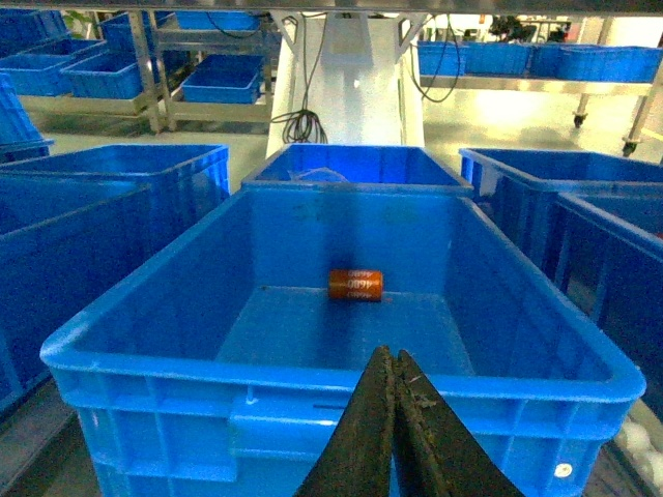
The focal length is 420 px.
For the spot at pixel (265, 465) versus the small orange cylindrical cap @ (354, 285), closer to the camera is the spot at pixel (265, 465).
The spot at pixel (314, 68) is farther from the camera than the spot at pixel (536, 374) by 871 millimetres.
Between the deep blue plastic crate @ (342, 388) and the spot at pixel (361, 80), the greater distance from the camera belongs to the spot at pixel (361, 80).
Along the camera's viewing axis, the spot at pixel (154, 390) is 215 millimetres out.
